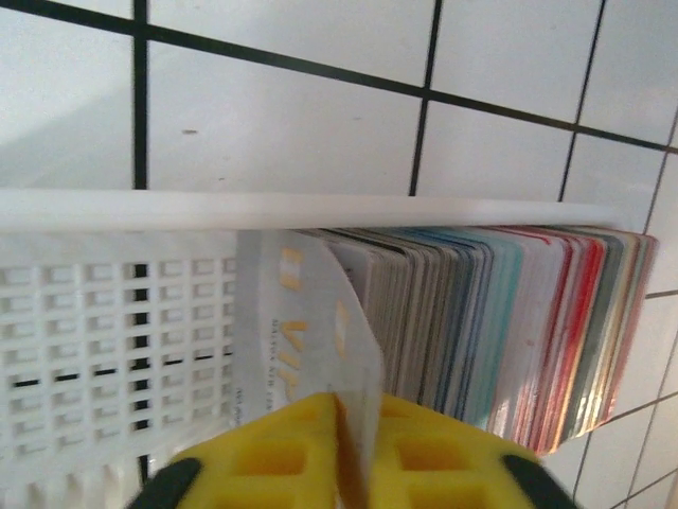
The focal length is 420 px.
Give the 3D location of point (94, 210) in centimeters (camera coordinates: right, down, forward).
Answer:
(-6.7, -1.3, 11.3)

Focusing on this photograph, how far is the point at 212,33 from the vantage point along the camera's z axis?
11.9cm

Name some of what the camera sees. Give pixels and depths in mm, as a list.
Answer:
- end card (302, 308): 104 mm
- white slotted tray (107, 319): 123 mm
- credit cards (509, 319): 126 mm

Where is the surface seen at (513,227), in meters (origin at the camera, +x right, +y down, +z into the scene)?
(0.064, -0.012, 0.153)

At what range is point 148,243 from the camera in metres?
0.124

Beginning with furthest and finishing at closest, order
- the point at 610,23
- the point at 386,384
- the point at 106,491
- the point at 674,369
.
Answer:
the point at 674,369, the point at 610,23, the point at 106,491, the point at 386,384

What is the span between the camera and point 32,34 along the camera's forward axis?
3.94 inches

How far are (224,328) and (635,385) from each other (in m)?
0.337

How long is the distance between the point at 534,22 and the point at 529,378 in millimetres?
148

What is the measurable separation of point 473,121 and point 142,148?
0.423ft

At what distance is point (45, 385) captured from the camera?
120 mm

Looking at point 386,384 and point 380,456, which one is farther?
point 386,384

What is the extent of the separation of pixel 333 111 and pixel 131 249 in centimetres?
7.8

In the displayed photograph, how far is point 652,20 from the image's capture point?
0.219m

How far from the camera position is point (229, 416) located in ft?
0.497

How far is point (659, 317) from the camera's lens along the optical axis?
0.316 metres

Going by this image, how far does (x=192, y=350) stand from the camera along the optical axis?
13.9cm
